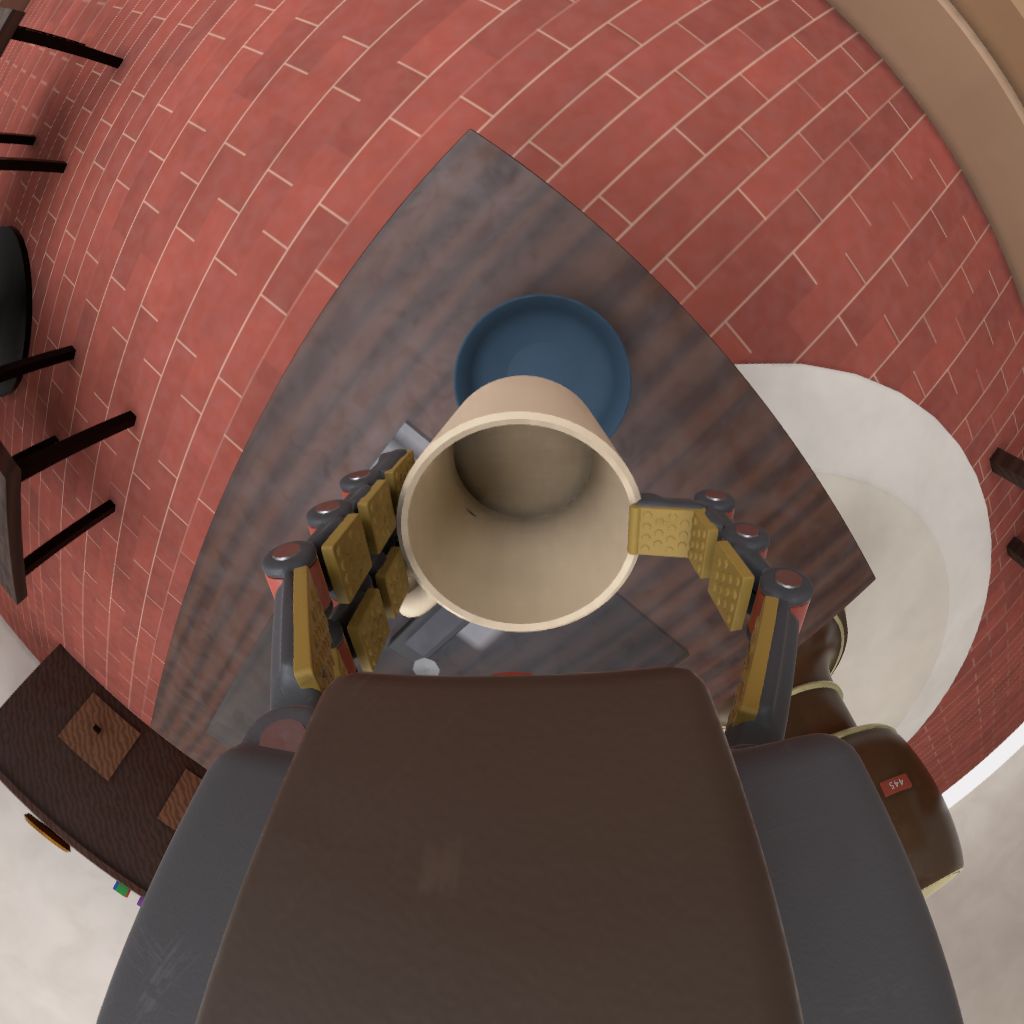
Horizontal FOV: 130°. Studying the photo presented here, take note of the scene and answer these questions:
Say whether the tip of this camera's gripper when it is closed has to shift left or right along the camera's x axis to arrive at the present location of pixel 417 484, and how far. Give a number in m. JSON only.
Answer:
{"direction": "left", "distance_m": 0.040}

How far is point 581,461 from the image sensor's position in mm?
234

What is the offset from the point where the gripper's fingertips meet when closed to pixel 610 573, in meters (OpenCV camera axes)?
(0.029, 0.024, -0.004)

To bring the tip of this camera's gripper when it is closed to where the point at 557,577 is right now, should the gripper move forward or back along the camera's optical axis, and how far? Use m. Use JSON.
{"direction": "forward", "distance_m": 0.023}

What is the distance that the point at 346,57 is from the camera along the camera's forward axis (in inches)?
22.41

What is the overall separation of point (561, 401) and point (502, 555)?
81mm

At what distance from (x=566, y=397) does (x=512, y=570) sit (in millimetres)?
80

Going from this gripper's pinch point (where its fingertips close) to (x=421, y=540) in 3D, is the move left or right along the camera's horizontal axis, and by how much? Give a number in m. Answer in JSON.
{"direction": "left", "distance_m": 0.043}

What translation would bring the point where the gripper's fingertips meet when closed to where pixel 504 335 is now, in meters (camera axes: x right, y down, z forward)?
(-0.015, -0.155, 0.208)

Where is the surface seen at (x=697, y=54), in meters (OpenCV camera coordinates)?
(0.389, -0.958, 0.530)

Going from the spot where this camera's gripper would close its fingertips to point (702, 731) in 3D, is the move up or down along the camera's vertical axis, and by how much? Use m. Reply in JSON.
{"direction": "down", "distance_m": 0.016}

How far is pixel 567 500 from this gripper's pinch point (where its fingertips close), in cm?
7.9

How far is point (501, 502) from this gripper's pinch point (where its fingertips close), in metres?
0.079

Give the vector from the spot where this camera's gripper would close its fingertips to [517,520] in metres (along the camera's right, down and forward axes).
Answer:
(-0.005, 0.006, 0.077)

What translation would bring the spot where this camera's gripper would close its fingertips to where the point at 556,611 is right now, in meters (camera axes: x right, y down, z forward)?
(0.009, 0.040, 0.004)

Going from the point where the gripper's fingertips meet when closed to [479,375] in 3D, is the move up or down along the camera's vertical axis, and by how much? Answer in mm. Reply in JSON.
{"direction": "up", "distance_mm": 121}

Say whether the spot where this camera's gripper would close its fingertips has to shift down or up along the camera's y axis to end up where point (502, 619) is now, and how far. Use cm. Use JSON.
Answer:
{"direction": "down", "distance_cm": 4.3}

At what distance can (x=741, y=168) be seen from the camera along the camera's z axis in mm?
646

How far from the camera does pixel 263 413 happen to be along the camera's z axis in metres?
0.434

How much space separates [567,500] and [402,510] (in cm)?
11.6
